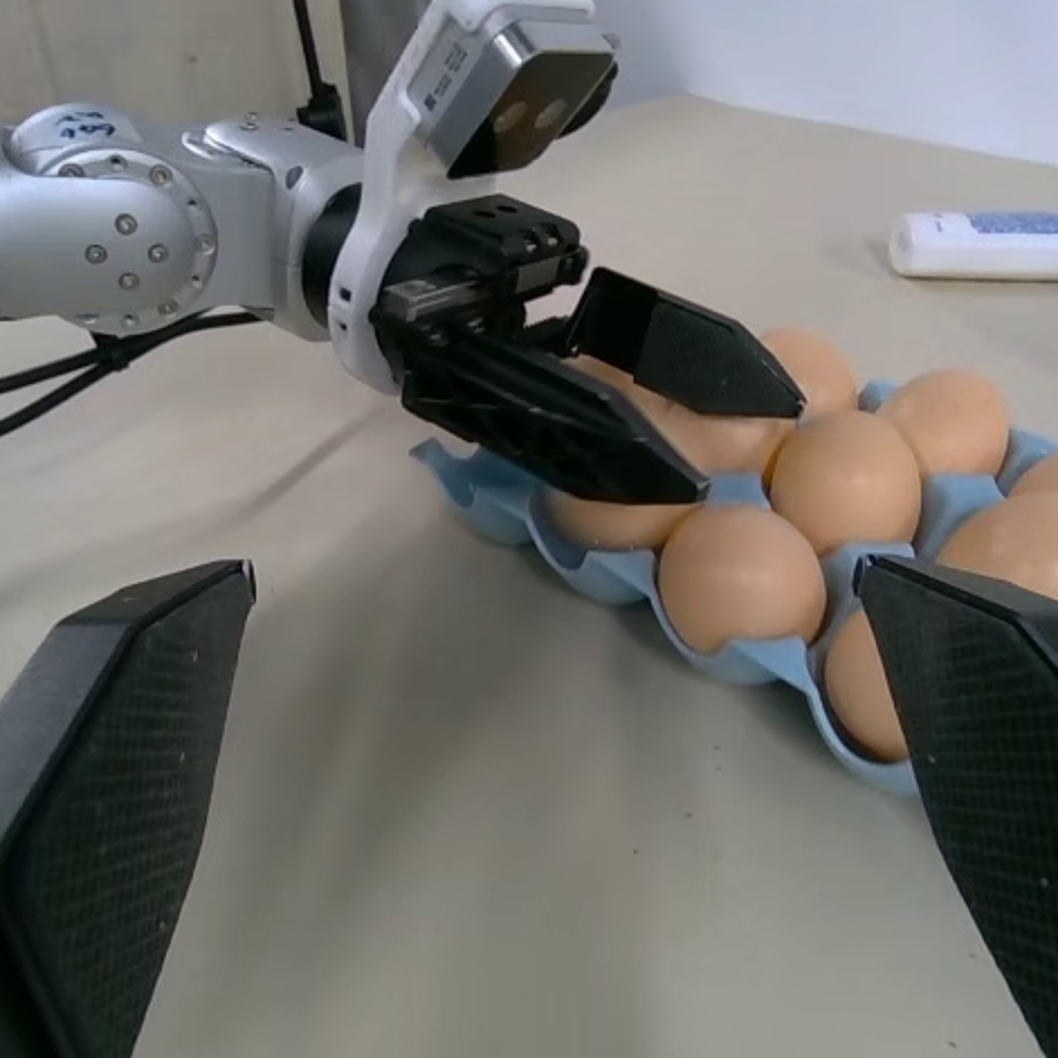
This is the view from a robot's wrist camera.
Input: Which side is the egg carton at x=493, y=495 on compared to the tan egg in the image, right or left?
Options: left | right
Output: left
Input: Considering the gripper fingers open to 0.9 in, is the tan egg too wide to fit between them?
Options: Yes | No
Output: Yes
